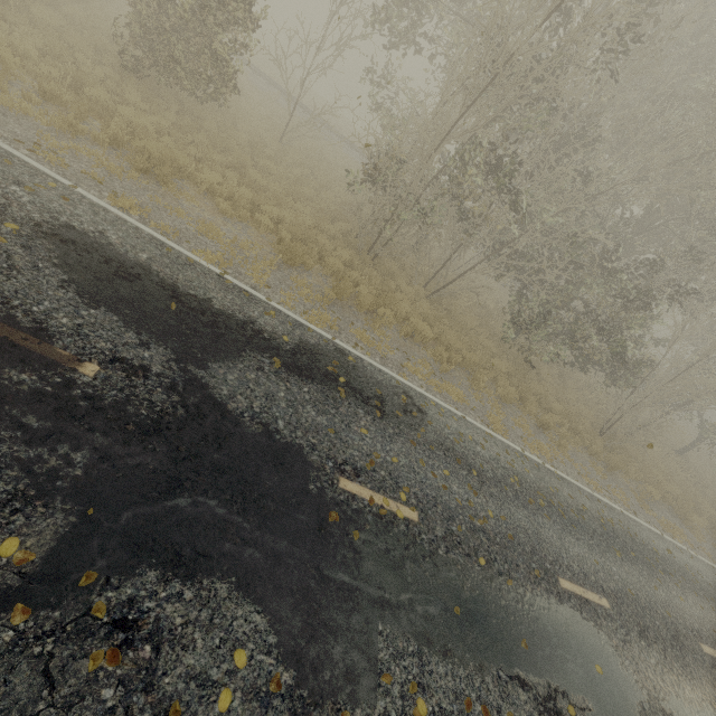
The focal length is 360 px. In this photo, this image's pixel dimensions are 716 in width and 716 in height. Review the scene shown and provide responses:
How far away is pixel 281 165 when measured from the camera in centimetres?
1533

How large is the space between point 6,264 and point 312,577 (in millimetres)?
5466

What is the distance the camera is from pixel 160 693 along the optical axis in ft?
9.50

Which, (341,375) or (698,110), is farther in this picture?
(698,110)

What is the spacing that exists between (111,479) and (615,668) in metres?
8.41

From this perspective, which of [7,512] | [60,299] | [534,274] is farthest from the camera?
[534,274]

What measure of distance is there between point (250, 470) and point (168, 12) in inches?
566

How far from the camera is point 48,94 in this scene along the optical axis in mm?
8148

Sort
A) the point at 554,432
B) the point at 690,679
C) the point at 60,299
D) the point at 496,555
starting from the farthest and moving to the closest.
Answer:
the point at 554,432 → the point at 690,679 → the point at 496,555 → the point at 60,299

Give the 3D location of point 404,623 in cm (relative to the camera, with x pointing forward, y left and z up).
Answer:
(445, -58, -331)

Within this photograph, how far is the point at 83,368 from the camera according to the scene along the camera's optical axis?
4227 millimetres

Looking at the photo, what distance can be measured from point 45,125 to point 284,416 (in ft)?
26.8

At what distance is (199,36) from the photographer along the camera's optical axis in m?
10.3

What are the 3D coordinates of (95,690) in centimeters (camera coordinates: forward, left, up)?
(271, 199, -252)

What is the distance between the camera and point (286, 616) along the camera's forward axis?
3760 mm

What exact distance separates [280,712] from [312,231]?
10.9 m

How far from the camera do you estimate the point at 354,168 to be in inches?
926

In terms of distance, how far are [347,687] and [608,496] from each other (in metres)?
11.6

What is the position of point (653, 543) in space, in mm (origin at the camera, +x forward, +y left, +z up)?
(10953, -9053, -5665)

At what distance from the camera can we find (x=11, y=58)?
727 centimetres

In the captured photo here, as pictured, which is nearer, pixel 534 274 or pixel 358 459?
pixel 358 459

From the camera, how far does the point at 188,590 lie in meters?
3.43

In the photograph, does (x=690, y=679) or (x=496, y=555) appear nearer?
(x=496, y=555)
